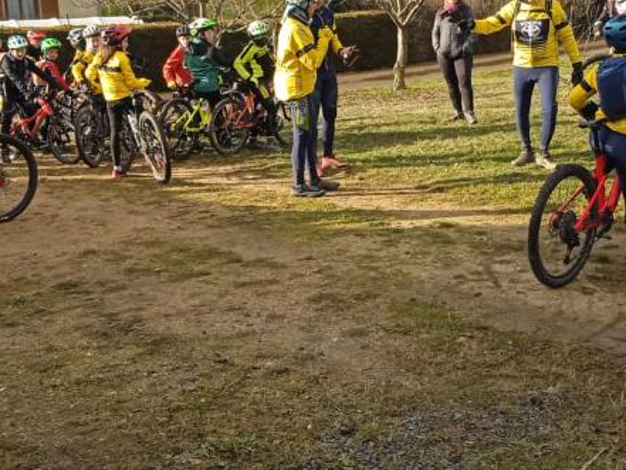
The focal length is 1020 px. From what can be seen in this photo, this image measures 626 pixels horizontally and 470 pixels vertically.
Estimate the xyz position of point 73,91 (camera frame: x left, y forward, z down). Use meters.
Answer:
(3.09, 13.21, -1.86)

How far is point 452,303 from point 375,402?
1.60 m

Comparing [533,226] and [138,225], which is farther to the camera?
[138,225]

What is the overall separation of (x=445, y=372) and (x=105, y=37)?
7112 mm

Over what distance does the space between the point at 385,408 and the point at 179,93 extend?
26.0ft

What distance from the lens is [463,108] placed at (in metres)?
14.0

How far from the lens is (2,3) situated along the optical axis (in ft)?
121

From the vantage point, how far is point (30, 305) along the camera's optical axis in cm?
702

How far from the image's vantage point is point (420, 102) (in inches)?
664

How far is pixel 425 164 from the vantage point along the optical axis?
36.5 ft

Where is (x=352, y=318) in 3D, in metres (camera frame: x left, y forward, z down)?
(-0.25, 6.37, 0.52)

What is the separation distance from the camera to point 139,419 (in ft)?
16.5

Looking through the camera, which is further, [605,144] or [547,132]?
[547,132]

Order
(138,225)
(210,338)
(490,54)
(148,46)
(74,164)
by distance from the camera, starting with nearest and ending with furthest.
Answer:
(210,338) < (138,225) < (74,164) < (148,46) < (490,54)

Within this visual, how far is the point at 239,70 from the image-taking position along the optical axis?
12.4 m

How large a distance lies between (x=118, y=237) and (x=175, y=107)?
3.88 m

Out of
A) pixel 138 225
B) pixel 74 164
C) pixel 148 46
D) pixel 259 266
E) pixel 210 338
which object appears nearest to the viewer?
pixel 210 338

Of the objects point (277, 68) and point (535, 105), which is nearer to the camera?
point (277, 68)

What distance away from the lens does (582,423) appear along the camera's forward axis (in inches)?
186

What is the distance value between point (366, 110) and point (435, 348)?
11.2m

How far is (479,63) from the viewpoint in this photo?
31529 millimetres

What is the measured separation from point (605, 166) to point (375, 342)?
2.03 m

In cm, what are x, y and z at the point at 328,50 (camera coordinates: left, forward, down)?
(-16, 1006, -183)
